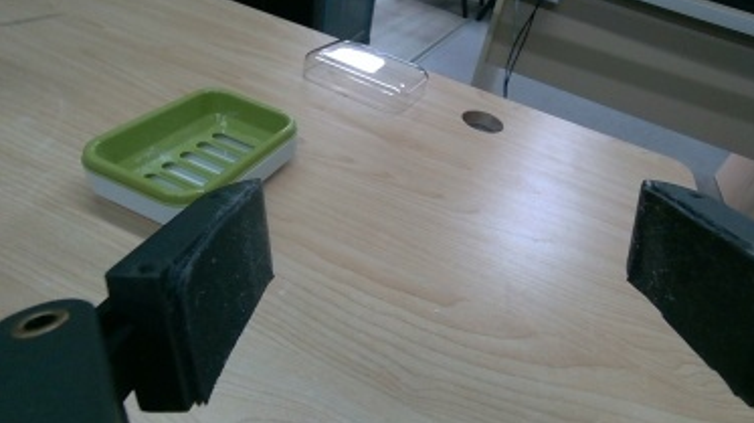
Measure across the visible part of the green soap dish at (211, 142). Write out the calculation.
Physical size ≈ 13.7 cm
Opposite edges: (98, 191), (282, 112)
Size in pixels = sqrt((282 - 98)^2 + (191 - 112)^2) = 200 px
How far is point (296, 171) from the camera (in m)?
0.361
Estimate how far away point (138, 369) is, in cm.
6.4
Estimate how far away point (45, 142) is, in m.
0.324
